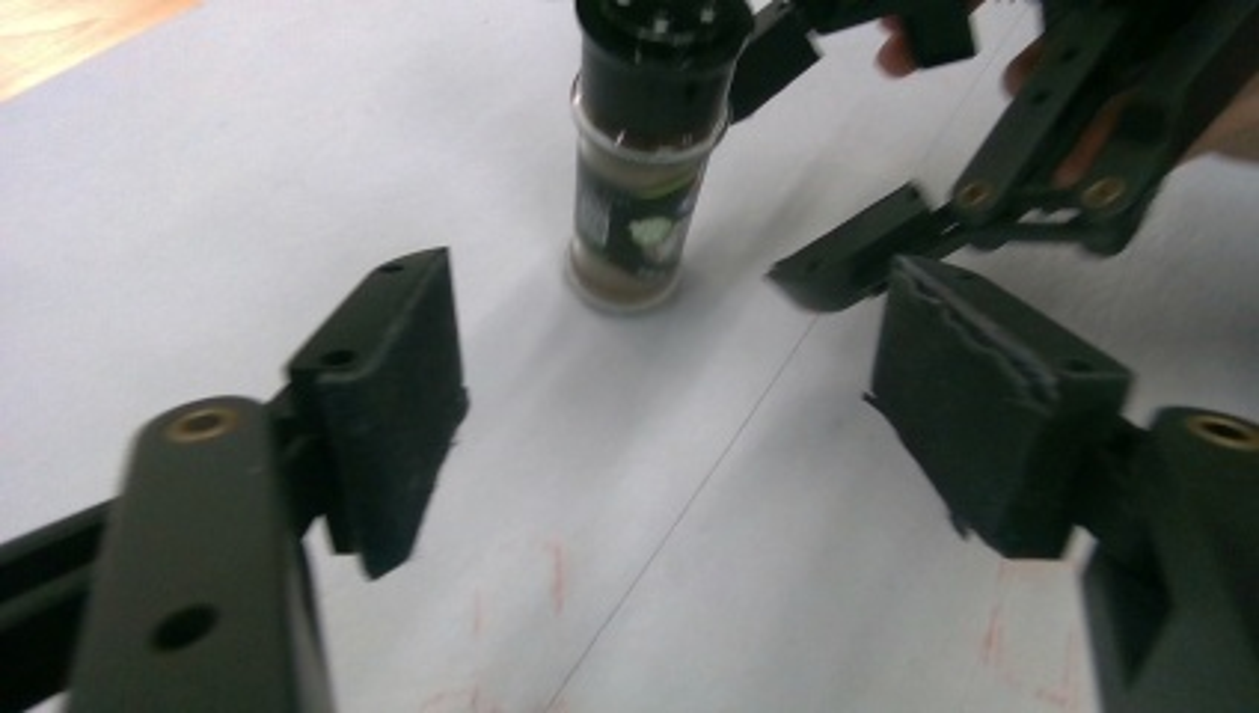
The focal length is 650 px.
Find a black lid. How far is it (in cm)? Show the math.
Pixel: (663, 46)
Opposite edges: (583, 72), (731, 72)
Size in the image = 731 - 583 = 148 px
Real size ≈ 3.4 cm
Depth = focal length × real size / size in the image = 650 × 3.4 / 148 = 14.9 cm
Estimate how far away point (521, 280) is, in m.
0.23
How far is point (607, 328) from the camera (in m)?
0.22
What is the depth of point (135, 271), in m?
0.22
